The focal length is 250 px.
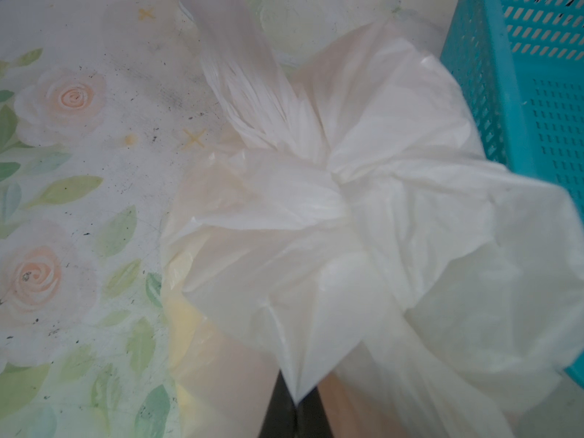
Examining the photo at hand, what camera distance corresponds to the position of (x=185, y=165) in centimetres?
24.7

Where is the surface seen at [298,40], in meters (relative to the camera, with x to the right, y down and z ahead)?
(0.008, -0.202, 0.310)

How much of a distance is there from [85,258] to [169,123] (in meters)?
0.144

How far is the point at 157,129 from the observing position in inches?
10.26

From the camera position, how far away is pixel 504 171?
0.092 m

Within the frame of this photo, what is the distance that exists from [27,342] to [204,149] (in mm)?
206

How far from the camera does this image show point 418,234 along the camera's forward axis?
9.0 cm

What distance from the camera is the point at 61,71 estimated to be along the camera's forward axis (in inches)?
11.13

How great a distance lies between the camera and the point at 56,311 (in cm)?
19.9

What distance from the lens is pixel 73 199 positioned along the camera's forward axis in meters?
0.233

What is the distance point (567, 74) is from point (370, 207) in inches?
15.52

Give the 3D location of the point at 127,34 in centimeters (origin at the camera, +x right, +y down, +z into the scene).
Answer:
(-19.5, -20.4, 30.4)

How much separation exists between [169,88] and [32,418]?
11.58 inches

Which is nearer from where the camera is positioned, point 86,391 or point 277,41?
point 86,391

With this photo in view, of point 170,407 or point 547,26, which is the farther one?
point 547,26

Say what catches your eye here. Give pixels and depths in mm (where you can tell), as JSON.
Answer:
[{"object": "bag", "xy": [406, 246]}, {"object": "fruit", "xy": [182, 322]}, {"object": "knot", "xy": [333, 171], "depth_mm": 99}]

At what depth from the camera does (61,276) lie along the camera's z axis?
0.684 ft

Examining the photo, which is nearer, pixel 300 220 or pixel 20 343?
pixel 300 220
